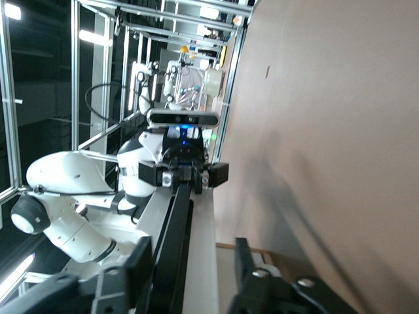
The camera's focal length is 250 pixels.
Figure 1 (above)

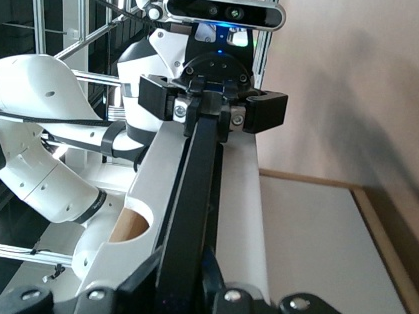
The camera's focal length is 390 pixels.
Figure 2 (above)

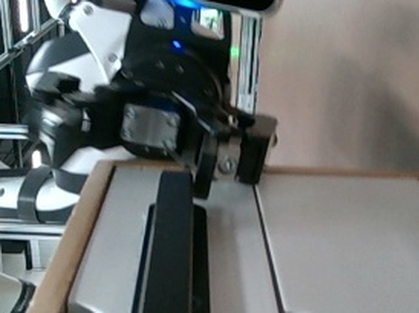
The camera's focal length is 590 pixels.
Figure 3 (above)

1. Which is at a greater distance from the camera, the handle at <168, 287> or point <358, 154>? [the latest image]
Point <358, 154>.
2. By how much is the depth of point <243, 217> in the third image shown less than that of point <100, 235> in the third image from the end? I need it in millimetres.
558 millimetres.
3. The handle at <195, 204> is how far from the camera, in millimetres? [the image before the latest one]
Roughly 172 millimetres.
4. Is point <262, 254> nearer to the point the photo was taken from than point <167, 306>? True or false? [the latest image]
False.
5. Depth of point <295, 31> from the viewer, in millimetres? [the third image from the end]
Roughly 476 millimetres.
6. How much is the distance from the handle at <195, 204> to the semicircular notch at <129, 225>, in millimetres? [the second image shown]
Roughly 62 millimetres.
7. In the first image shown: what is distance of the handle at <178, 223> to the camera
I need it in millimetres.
Roughly 199 millimetres.
